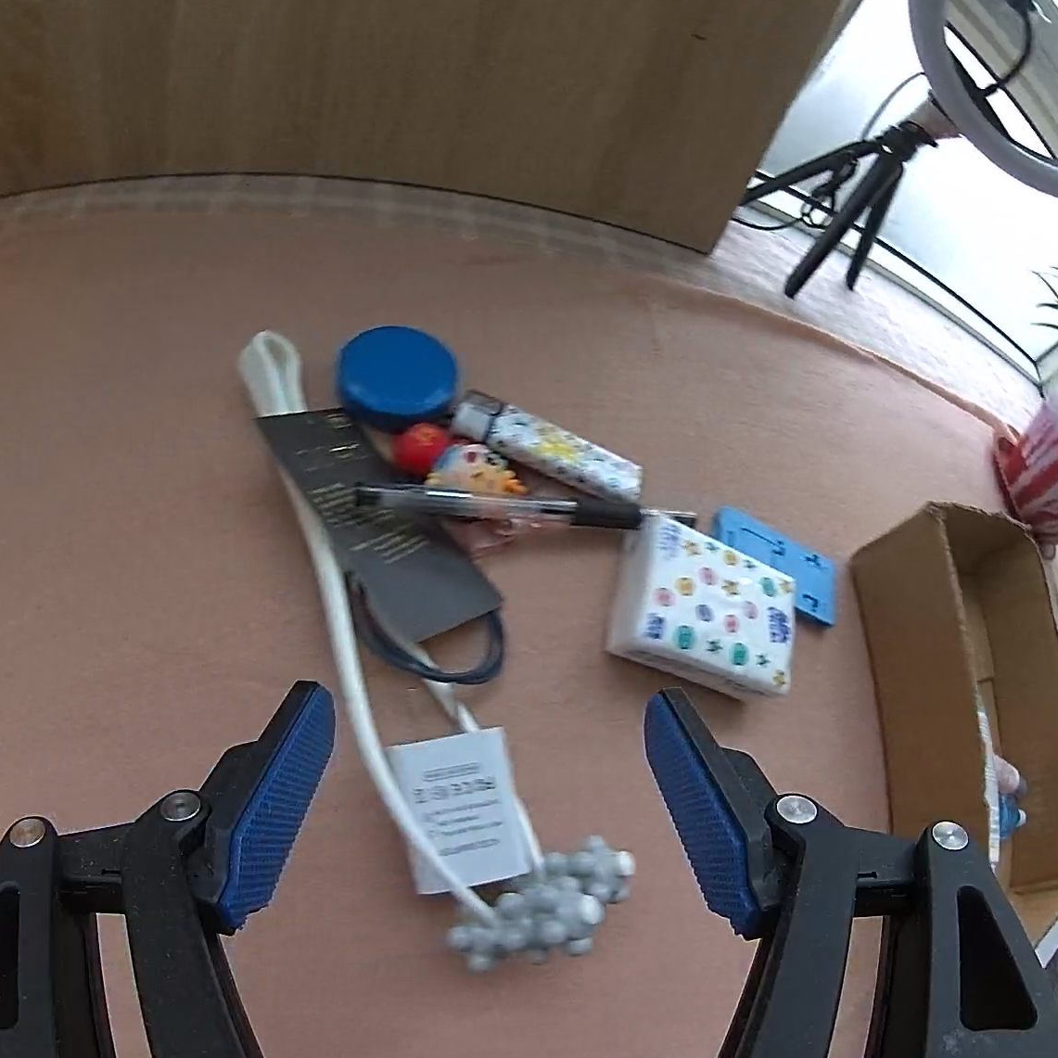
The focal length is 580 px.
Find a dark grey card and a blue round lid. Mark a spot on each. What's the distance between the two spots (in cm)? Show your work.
Dark grey card: at (418, 579), depth ≈ 18.8 cm
Blue round lid: at (397, 377), depth ≈ 22.0 cm
Offset in the image plane ≈ 7.8 cm
Depth offset = 22.0 - 18.8 = 3.2 cm
Straight-line distance = sqrt(offset in the image plane^2 + depth offset^2) = sqrt(7.8^2 + 3.2^2) = 8.4 cm
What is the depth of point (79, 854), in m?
0.061
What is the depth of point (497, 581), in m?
0.210
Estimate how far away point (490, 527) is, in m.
0.213
